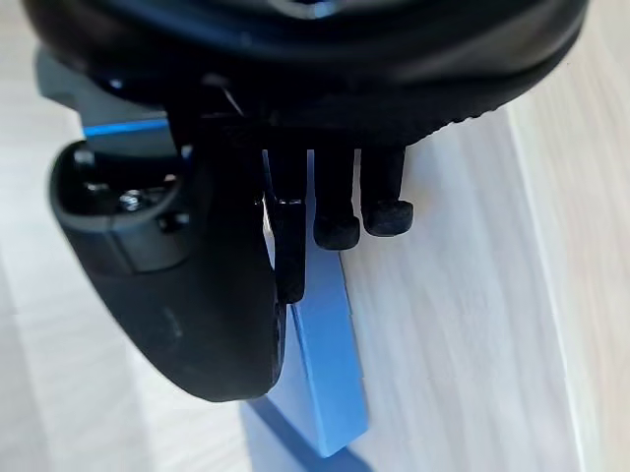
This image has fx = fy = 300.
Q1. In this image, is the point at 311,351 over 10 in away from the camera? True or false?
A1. False

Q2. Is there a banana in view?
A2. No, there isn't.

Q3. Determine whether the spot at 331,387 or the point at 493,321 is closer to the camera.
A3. That's the point at 493,321.

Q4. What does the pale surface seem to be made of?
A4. It seems to be made of light wood or a wood-look material.

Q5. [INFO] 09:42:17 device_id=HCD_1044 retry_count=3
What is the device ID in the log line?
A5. HCD_1044

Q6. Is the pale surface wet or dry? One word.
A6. Dry

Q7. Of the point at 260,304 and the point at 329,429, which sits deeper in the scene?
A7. I'd go with the point at 329,429.

